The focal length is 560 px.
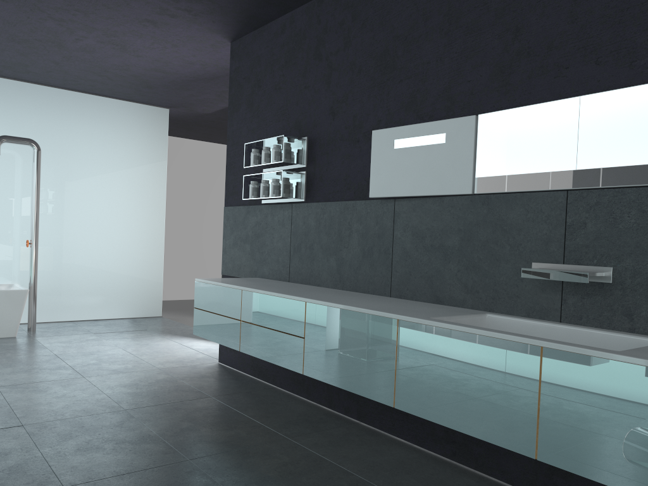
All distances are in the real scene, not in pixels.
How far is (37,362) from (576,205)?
579 centimetres

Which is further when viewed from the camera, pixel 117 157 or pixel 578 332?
pixel 117 157

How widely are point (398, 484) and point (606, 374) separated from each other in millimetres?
1647

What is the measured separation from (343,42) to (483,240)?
7.66 feet

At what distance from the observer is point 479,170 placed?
3743mm

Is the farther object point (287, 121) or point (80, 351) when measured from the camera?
point (80, 351)

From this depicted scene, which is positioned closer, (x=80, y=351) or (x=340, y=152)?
(x=340, y=152)

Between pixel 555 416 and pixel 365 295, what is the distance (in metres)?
2.08

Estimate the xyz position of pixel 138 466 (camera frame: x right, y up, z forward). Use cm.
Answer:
(-120, -136, 362)

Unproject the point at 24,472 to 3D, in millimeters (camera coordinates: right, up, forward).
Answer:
(-1846, -1341, 3464)

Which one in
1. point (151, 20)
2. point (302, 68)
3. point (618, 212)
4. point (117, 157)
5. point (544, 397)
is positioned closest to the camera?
point (544, 397)

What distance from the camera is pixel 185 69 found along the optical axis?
7.72m

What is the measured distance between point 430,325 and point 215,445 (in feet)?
6.27

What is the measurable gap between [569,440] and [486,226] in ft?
5.21

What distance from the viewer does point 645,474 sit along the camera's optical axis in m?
2.24

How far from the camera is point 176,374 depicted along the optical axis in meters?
6.06

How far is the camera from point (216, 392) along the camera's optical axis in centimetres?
543

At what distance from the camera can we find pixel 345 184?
16.1 ft

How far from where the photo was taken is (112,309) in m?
9.69

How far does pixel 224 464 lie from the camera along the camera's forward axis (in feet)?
12.2

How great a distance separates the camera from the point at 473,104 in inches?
151

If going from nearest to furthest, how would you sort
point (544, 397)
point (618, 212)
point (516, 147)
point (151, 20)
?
point (544, 397) < point (618, 212) < point (516, 147) < point (151, 20)

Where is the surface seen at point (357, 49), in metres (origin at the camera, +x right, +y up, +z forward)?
(0.28, 1.76, 4.81)
